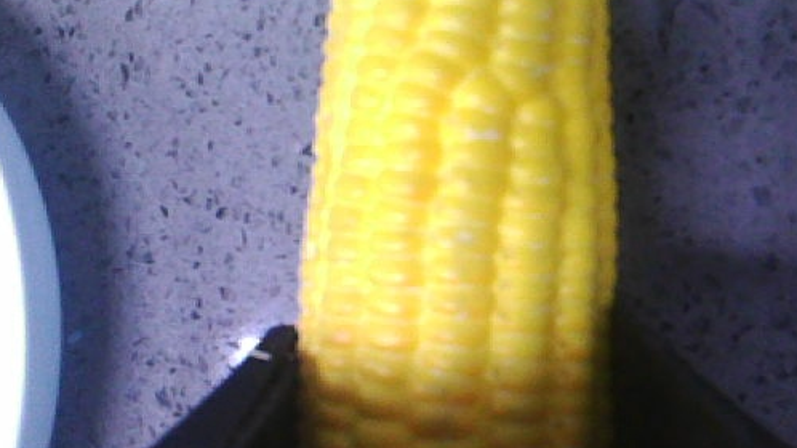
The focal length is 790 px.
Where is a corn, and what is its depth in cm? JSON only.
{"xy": [458, 263], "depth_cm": 9.4}
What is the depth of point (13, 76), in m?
0.17
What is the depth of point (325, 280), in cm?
10.1
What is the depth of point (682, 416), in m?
0.08
